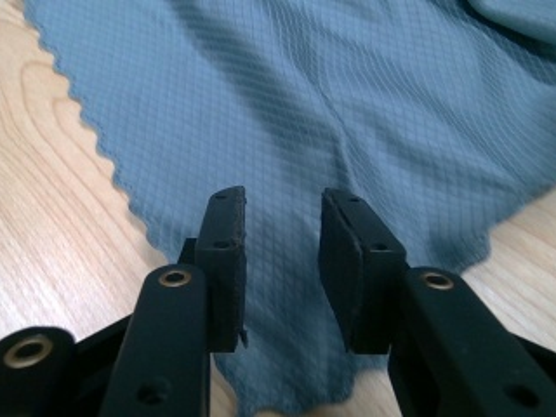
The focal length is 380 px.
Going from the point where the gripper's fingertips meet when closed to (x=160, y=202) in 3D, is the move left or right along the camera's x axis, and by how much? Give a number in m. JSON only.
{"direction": "left", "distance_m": 0.038}

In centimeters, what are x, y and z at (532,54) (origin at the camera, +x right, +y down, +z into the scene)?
(9.8, -6.0, 15.3)

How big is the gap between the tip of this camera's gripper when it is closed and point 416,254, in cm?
4.0

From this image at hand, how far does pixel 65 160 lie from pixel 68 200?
0.048 ft

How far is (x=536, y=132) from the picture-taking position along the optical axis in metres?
0.14

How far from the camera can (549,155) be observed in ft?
0.44

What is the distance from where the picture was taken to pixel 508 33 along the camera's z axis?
6.15 inches

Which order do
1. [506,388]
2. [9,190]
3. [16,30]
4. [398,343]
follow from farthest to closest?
[16,30] → [9,190] → [398,343] → [506,388]

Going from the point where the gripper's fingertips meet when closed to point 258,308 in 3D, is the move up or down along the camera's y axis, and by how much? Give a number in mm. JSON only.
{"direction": "down", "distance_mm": 20}

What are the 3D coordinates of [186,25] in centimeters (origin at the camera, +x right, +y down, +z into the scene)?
(-3.6, -7.1, 14.4)

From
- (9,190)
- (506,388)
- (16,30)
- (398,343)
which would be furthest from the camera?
(16,30)

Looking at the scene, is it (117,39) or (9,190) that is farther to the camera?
(117,39)

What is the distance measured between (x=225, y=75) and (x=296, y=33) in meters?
0.03

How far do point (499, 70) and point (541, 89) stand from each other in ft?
0.05

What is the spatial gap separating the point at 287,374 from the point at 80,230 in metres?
0.07

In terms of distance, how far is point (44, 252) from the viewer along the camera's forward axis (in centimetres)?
10.7

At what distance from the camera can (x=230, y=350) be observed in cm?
7.7

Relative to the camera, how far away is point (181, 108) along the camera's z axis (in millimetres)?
130

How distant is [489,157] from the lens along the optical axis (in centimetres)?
13.2

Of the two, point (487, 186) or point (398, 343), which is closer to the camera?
point (398, 343)

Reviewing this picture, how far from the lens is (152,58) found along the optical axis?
0.451ft

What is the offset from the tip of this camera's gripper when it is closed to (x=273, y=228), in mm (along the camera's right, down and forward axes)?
(-3, -2, 3)

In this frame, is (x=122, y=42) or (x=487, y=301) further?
(x=122, y=42)

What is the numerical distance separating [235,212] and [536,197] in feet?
0.34

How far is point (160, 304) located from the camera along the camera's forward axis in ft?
0.20

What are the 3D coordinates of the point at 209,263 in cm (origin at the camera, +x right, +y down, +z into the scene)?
(-1.4, 1.1, 7.3)

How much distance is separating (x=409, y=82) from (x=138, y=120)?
0.324 ft
